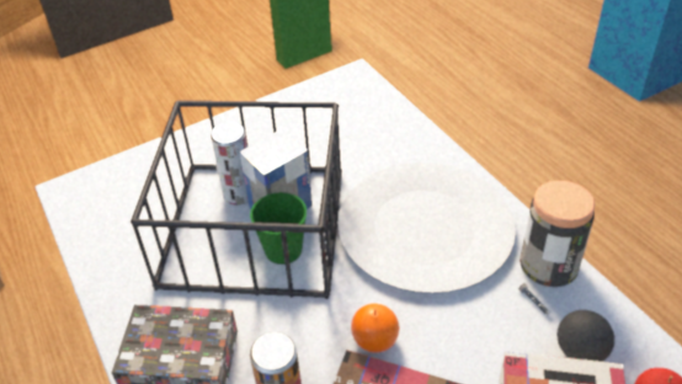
The jar at (x=557, y=233) nearer to the lens than the spot at (x=645, y=14)? Write 1 for yes and 0 for no.
1

Nearer to camera: the box at (x=176, y=352), or the can at (x=230, y=161)?
box

Give the range difference of the plate at (x=426, y=227) relative to the spot at (x=358, y=335). (in millimetres) Digits only.
173

